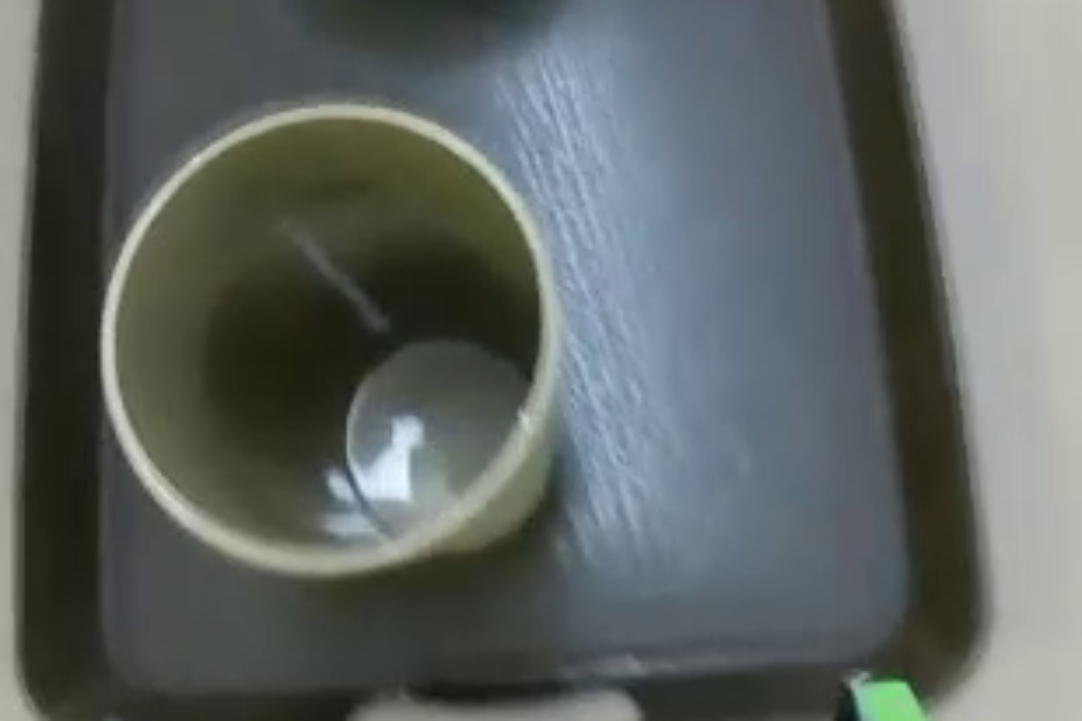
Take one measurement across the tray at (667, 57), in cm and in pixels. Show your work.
Physical size ≈ 28.6 cm
Edge pixels: (33, 192), (926, 192)
Size in pixels = 926 - 33 = 893 px
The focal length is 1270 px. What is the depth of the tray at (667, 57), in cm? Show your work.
Distance = focal length × physical size / size in pixels = 1270 × 28.6 / 893 = 40.7 cm
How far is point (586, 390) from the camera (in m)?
0.385
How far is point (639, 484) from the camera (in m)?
0.374
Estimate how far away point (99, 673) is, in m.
0.380
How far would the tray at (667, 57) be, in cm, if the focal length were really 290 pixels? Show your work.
Distance = focal length × physical size / size in pixels = 290 × 28.6 / 893 = 9.3 cm
